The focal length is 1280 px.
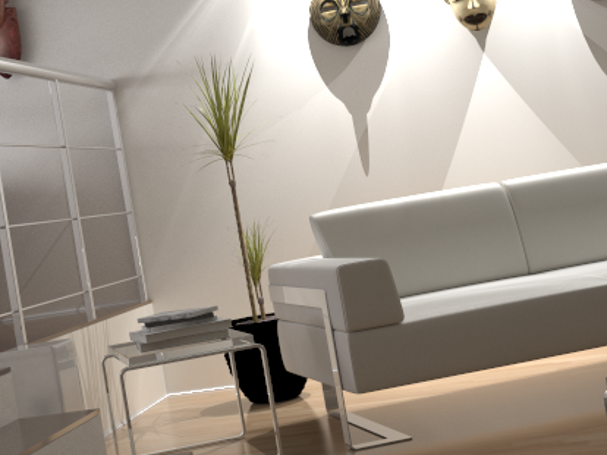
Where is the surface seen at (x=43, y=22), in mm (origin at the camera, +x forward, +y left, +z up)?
(6007, 1241, 978)

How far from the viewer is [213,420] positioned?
16.6ft

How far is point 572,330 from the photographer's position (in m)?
4.09

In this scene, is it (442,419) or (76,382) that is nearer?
(76,382)

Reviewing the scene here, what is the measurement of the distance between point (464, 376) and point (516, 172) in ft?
3.26

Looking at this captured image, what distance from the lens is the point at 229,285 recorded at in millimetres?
5914

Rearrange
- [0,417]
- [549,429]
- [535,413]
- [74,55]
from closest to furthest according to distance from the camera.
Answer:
[0,417]
[549,429]
[535,413]
[74,55]

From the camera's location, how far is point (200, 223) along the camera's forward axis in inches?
233

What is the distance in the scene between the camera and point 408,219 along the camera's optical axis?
4.66 metres

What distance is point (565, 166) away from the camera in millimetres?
5643

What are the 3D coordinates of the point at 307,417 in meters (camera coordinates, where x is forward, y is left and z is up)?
(4.79, -0.01, -0.69)

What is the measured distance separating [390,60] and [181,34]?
974mm

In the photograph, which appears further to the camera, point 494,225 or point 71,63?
point 71,63

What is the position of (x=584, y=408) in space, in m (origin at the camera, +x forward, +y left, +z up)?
(4.18, -0.87, -0.56)

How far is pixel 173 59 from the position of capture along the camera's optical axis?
5906mm

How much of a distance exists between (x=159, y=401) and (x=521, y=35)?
2274 mm

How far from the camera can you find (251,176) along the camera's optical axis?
5.87 meters

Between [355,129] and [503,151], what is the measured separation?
0.65 meters

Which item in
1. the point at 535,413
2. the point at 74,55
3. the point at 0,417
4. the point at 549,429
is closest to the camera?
the point at 0,417

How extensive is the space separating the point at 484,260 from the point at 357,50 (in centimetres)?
147

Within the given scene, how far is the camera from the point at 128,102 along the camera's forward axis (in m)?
5.95

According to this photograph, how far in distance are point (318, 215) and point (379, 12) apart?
1.45 m

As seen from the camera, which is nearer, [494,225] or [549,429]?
[549,429]
